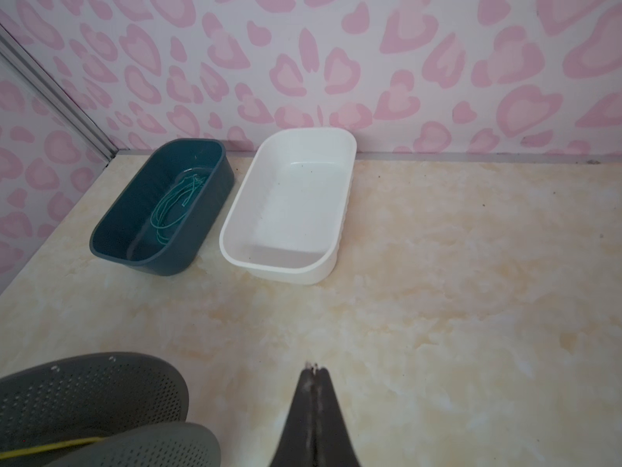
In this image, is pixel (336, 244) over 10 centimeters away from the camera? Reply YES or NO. YES
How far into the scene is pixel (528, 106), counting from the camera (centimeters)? 36.4 centimeters
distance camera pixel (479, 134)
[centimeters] 41.4 centimeters
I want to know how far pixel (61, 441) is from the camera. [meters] 0.177 meters
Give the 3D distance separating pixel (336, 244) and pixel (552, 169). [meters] 0.338 meters
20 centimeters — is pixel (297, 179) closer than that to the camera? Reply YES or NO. NO
